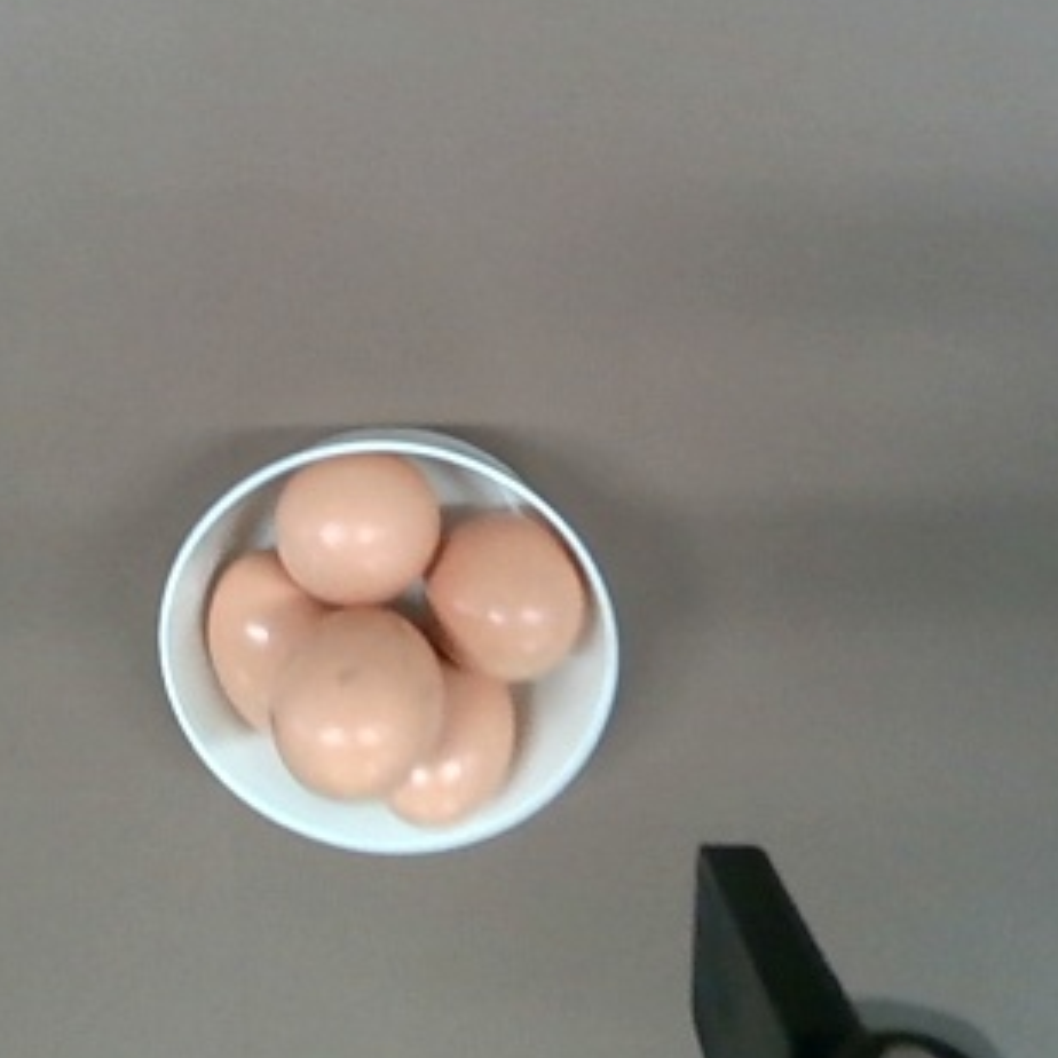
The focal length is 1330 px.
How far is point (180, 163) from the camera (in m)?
0.356
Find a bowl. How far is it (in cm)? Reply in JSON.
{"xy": [571, 702], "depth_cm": 35.6}
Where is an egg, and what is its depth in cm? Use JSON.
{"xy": [355, 513], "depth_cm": 32.7}
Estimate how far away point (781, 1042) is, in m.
0.114
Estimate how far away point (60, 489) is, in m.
0.387
